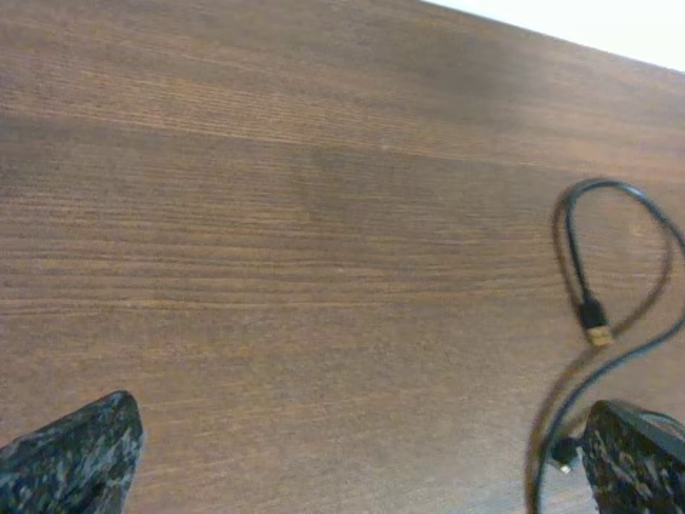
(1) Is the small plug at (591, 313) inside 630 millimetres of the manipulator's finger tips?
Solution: Yes
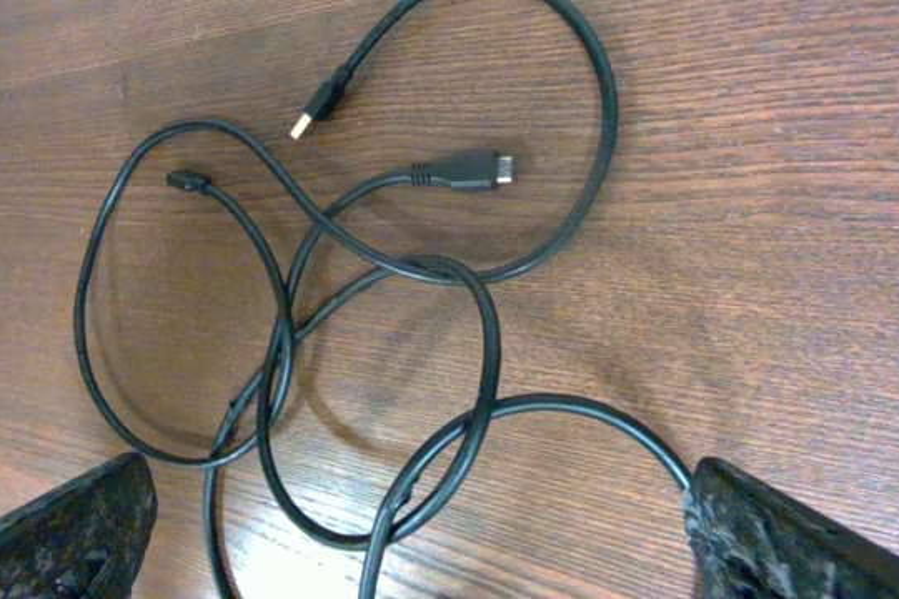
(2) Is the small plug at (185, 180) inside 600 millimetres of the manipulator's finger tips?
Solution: Yes
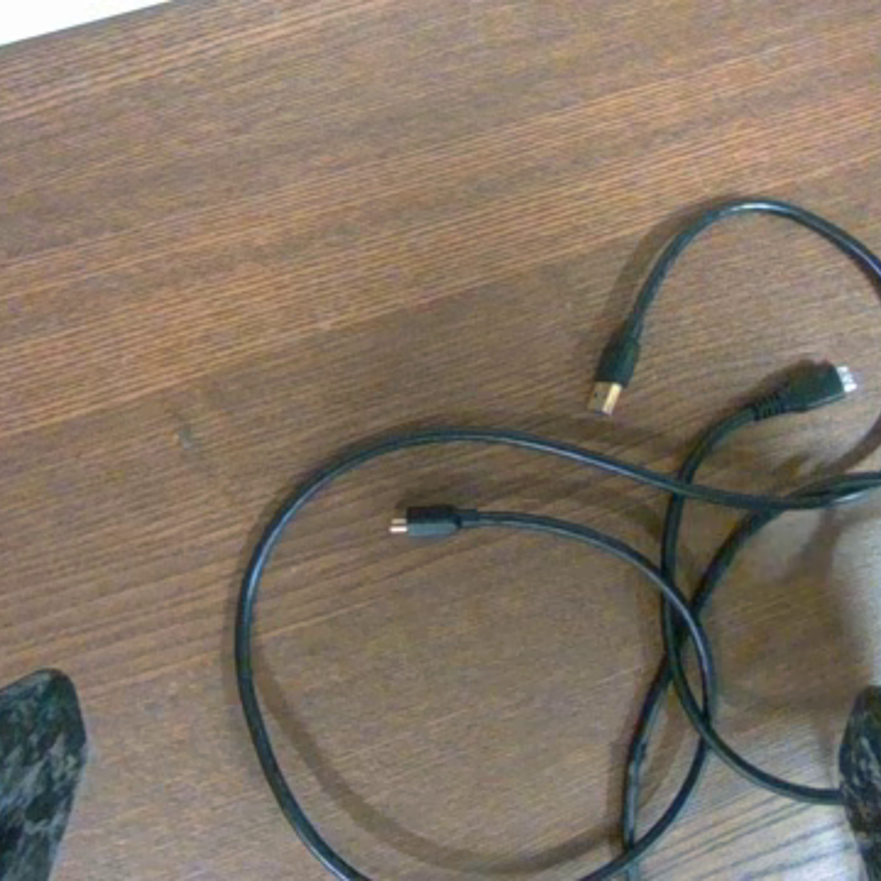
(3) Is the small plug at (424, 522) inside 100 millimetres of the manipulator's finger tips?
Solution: No
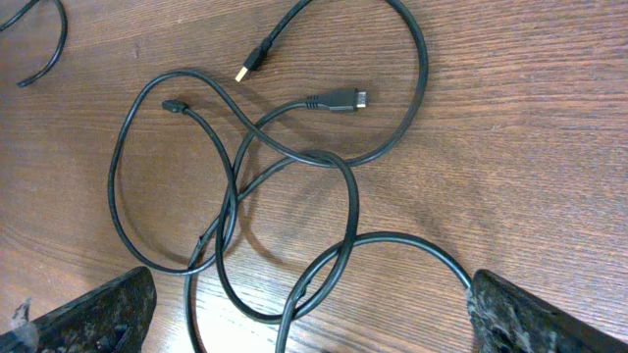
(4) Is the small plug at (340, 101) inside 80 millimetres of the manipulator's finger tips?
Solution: No
